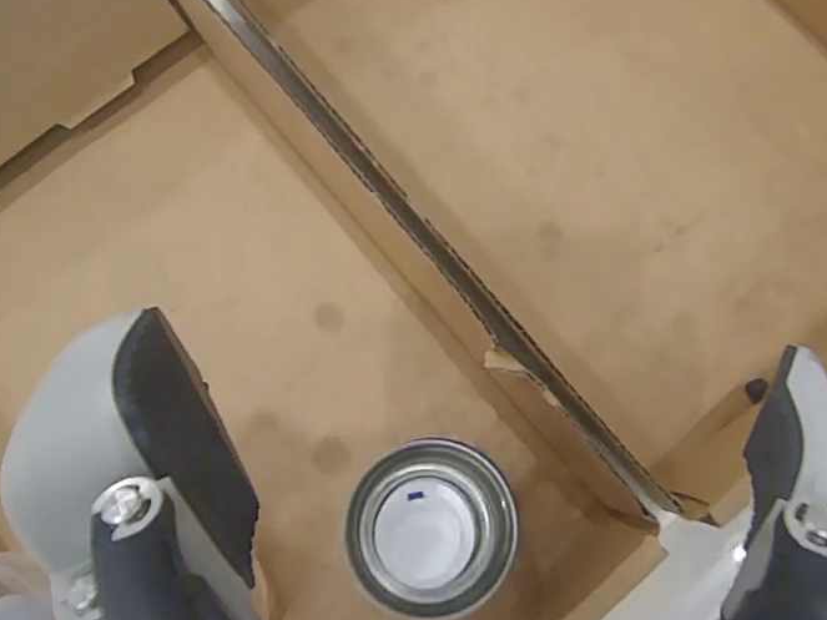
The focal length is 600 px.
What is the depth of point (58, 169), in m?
0.271
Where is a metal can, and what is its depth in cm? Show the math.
Location: (437, 564)
Edges: (431, 438), (431, 619)
Size in pixels = 619 − 438 = 181 px
Actual size ≈ 4.2 cm
Distance = focal length × actual size ÷ size in pixels = 600 × 4.2 ÷ 181 = 13.9 cm
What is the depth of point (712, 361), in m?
0.247
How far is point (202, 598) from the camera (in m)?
0.079
